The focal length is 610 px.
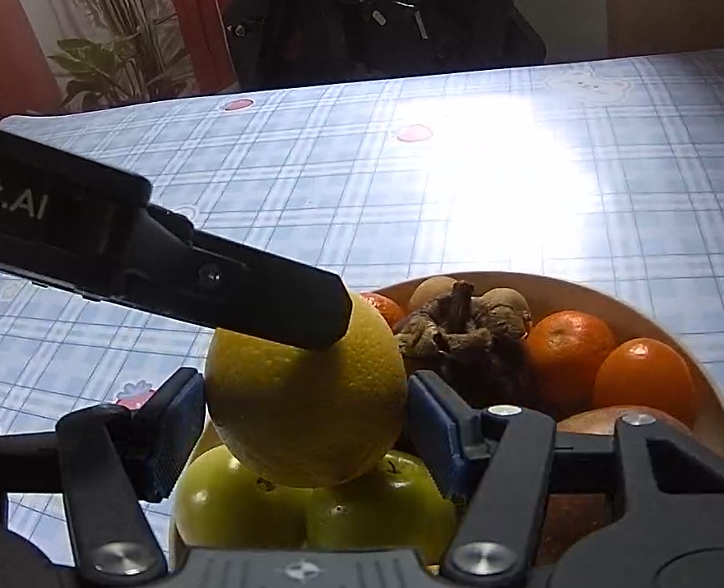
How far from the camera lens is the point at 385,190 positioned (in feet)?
1.191

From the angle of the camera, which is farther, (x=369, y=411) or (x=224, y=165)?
(x=224, y=165)

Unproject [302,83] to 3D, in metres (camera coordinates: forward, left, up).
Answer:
(1.277, 0.125, 0.453)

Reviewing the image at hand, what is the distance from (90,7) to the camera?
0.939m

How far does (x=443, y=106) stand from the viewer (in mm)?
425

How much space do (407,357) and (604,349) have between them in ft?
0.246

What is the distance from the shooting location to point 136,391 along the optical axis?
0.921 ft

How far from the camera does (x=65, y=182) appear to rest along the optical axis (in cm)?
9.1

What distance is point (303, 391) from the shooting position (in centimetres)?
12.5

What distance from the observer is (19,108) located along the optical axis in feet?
2.986

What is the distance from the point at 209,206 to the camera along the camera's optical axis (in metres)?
0.389

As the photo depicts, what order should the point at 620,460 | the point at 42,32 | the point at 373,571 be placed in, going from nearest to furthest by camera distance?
the point at 373,571 < the point at 620,460 < the point at 42,32

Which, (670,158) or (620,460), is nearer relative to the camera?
(620,460)

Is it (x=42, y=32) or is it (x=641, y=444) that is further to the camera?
(x=42, y=32)

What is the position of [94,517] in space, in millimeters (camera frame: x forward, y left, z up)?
(65, 31, -27)

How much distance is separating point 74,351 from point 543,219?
261 mm

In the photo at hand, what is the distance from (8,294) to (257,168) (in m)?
0.190

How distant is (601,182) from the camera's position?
32.8cm

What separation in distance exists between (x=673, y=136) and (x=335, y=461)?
322 mm

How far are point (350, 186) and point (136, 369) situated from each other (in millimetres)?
168

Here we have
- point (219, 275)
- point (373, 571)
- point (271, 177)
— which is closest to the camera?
point (373, 571)

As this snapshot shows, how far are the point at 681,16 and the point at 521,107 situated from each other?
23.3 centimetres

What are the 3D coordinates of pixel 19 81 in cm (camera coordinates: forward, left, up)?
(89.1, 58.0, 35.4)
